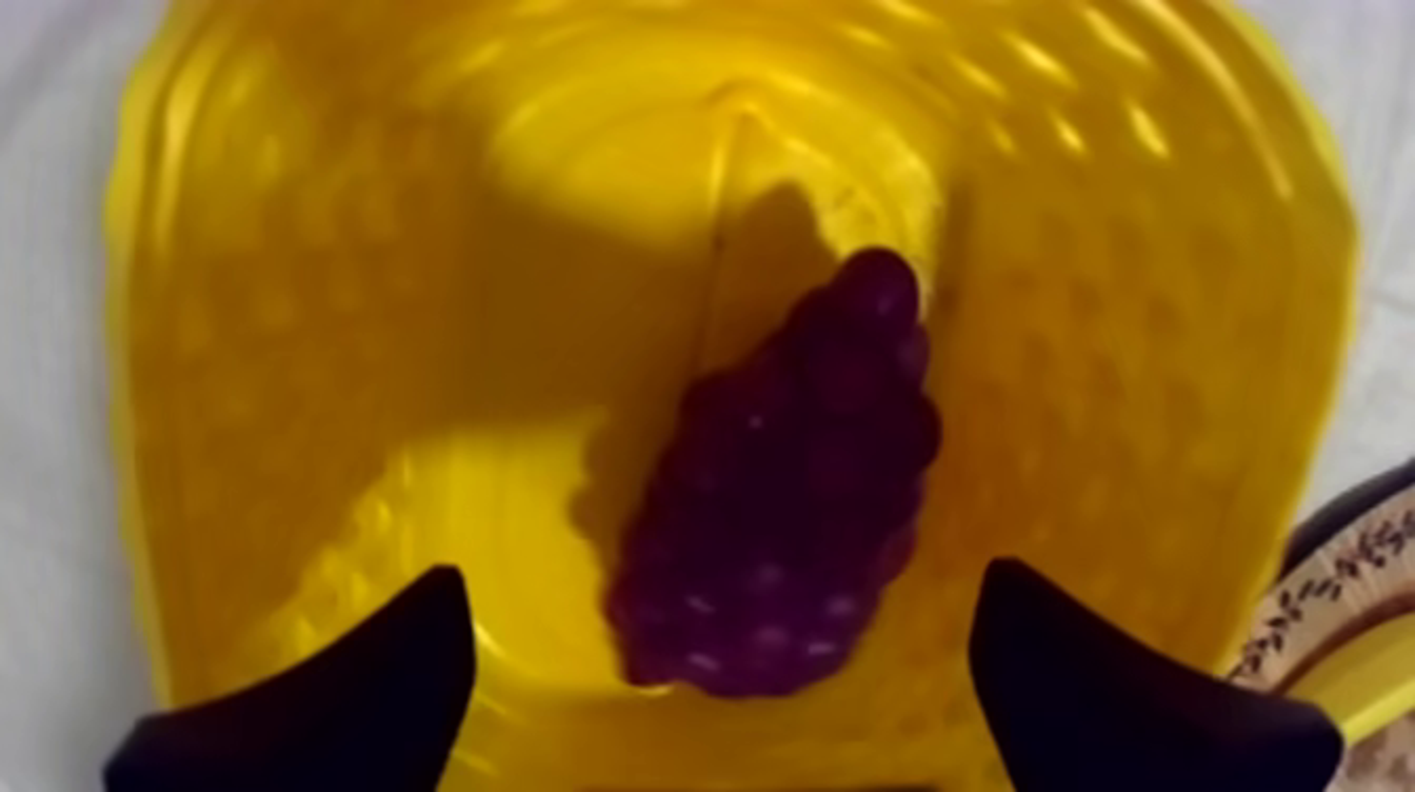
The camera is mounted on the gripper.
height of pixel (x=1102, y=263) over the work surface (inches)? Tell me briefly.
Pixel (x=1102, y=263) is 2.1 inches above the work surface.
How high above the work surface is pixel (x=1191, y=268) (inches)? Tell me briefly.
Measured up from the work surface, pixel (x=1191, y=268) is at 3.1 inches.
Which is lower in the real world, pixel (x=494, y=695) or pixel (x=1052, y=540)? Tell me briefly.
Of pixel (x=494, y=695) and pixel (x=1052, y=540), pixel (x=494, y=695) is lower.
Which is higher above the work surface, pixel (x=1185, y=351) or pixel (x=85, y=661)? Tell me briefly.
The one that's higher is pixel (x=1185, y=351).
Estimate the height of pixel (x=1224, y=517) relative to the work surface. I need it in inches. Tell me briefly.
Pixel (x=1224, y=517) is 4.0 inches above the work surface.
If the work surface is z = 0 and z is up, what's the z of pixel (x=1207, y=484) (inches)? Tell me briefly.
Measured up from the work surface, pixel (x=1207, y=484) is at 3.7 inches.
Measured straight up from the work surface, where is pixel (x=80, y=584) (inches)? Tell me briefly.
Pixel (x=80, y=584) is 0.0 inches above the work surface.
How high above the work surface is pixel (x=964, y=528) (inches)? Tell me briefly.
Pixel (x=964, y=528) is 0.9 inches above the work surface.
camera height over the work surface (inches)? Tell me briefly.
The camera is 8.3 inches above the work surface.
